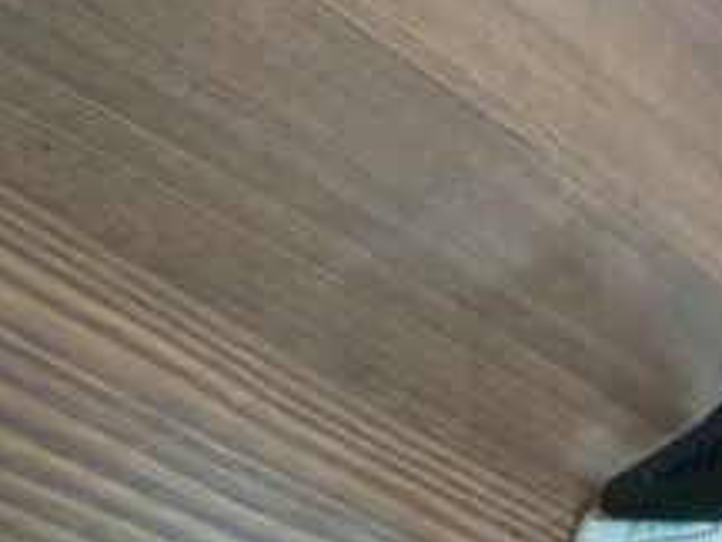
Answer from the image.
**For my depth test, please say which of the surface at [172, 516] and the surface at [596, 205] is the farther object.**
surface at [596, 205]

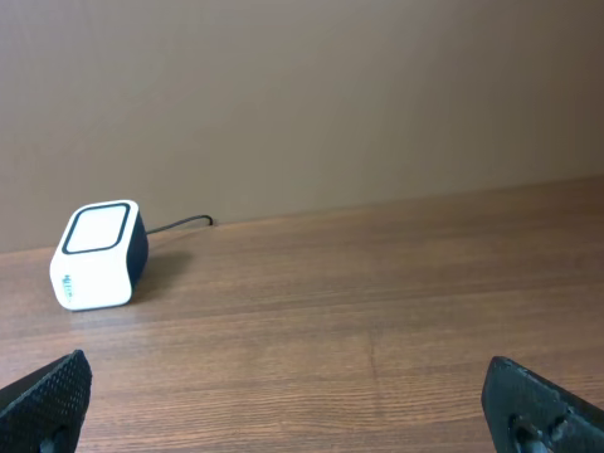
**For my depth test, please say which of the surface at [427, 379] and the surface at [429, 130] is the farther object.**
surface at [429, 130]

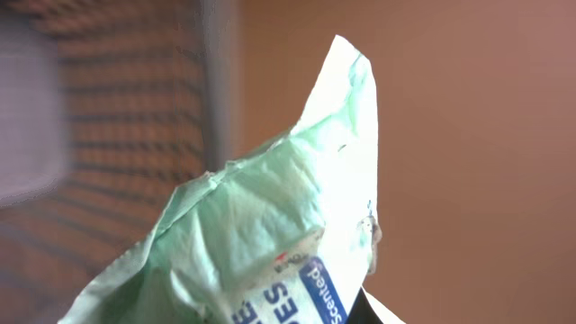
**For my depth test, please say which of the surface at [109, 14] and the surface at [395, 45] is the farther object.**
surface at [395, 45]

